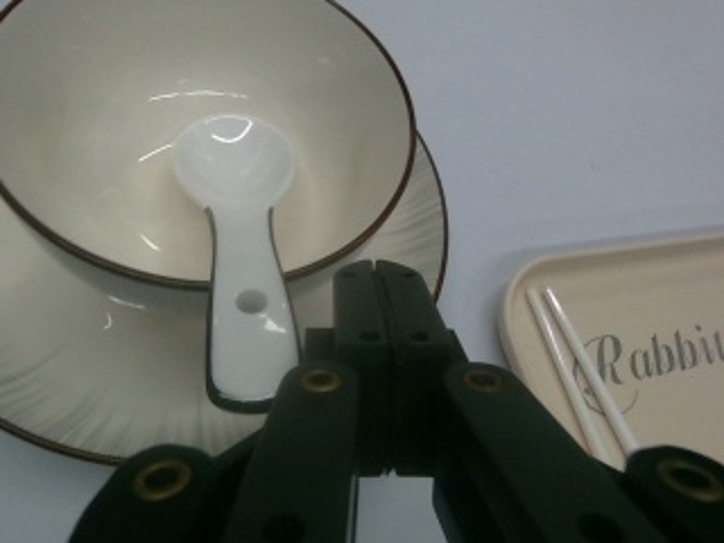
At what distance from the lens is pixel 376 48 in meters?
0.153

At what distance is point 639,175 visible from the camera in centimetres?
27.5

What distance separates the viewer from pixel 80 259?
0.103m

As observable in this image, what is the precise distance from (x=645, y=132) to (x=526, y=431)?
289 millimetres

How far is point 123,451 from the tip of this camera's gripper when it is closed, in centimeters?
7.8

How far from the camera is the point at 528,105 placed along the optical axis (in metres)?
0.276

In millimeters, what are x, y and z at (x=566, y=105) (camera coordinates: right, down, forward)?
(115, -94, 285)

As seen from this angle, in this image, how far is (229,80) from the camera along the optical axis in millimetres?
175

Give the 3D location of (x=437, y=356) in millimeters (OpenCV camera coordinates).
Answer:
(12, 13, 79)

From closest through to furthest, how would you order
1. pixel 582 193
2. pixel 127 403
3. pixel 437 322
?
pixel 437 322 < pixel 127 403 < pixel 582 193

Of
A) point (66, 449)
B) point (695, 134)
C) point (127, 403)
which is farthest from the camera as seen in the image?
point (695, 134)

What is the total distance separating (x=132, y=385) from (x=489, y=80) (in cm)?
23.8

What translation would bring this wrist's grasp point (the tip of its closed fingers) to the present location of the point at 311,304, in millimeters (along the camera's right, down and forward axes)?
(-21, 5, 71)

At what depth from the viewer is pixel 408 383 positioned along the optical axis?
7.9cm

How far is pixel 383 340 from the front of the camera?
8.2 centimetres

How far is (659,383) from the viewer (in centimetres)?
21.5

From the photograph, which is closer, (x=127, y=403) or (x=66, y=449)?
(x=66, y=449)

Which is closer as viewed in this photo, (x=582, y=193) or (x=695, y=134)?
(x=582, y=193)

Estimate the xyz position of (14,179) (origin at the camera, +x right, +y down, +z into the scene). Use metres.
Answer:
(-0.087, -0.023, 0.116)

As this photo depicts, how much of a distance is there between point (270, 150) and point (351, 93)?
0.037 metres

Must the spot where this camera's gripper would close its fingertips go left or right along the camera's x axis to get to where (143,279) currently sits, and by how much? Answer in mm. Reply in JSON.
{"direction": "left", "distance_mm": 51}

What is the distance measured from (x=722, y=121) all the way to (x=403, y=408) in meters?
0.341

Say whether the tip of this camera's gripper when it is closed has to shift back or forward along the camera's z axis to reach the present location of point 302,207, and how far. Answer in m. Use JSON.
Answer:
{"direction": "forward", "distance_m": 0.072}

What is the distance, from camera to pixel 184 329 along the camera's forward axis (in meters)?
0.166

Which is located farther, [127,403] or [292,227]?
[292,227]

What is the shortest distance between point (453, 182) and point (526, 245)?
45 millimetres

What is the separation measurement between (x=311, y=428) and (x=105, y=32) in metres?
0.143
